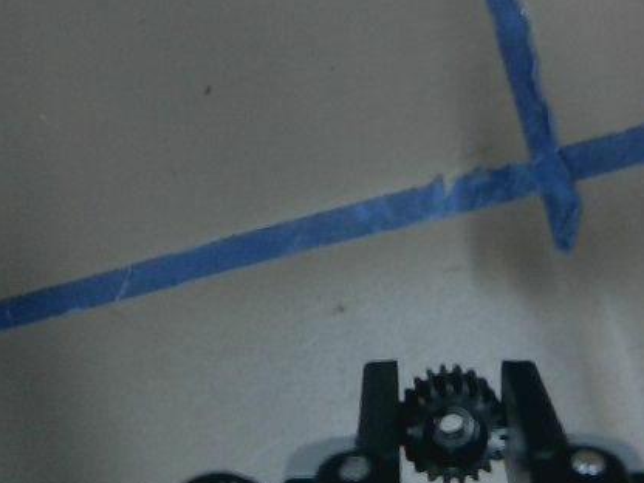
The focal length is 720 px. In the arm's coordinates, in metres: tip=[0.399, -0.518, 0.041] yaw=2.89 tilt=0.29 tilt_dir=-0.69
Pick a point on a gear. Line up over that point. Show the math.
Gear: at (452, 414)
Spot straight below the gripper: (450, 411)
Offset right in the image ≈ 0.002 m
Offset up in the image ≈ 0.001 m
Image right, in the arm's axes = (cos(yaw), sin(yaw)) = (cos(2.89), sin(2.89)) = (-0.969, 0.249)
Image up, in the arm's axes = (-sin(yaw), cos(yaw)) = (-0.249, -0.969)
Move = offset right × image right + offset up × image up = 0.002 × (-0.969, 0.249) + 0.001 × (-0.249, -0.969) = (-0.002, 0.000) m
Target = tip + move = (0.399, -0.518) + (-0.002, 0.000) = (0.397, -0.518) m
Distance to move = √((-0.002)² + 0.000²) = 0.002 m
Already lined up (within 0.02 m)? 0.002 < 0.02, so yes
